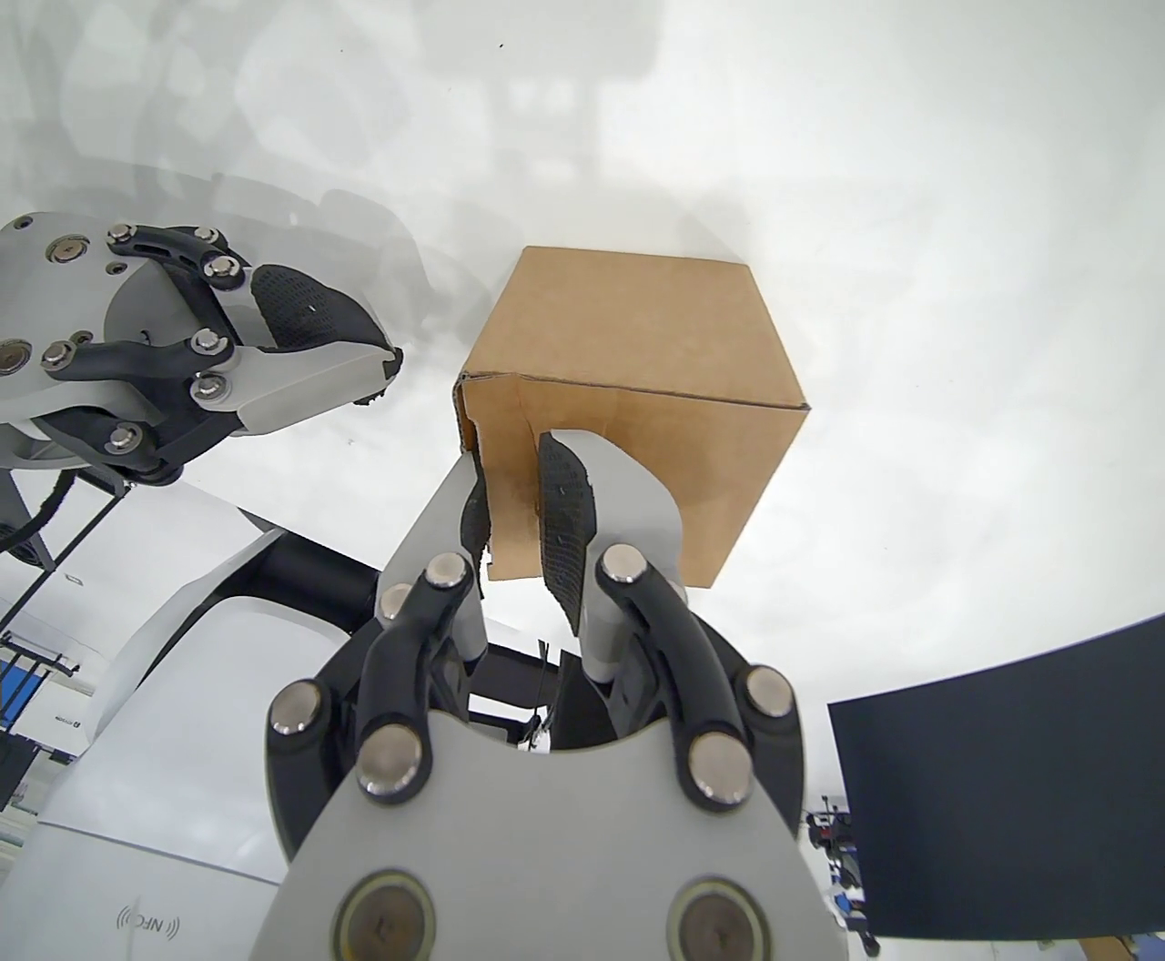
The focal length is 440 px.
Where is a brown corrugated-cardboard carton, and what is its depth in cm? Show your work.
Pixel: (661, 355)
Opposite edges: (458, 411), (800, 423)
Apparent size = √((800 - 458)² + (423 - 411)²) = 342 px
Actual size ≈ 7.7 cm
Depth = focal length × actual size / apparent size = 440 × 7.7 / 342 = 9.9 cm
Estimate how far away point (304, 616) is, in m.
0.418
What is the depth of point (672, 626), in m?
0.071
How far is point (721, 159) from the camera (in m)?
0.129
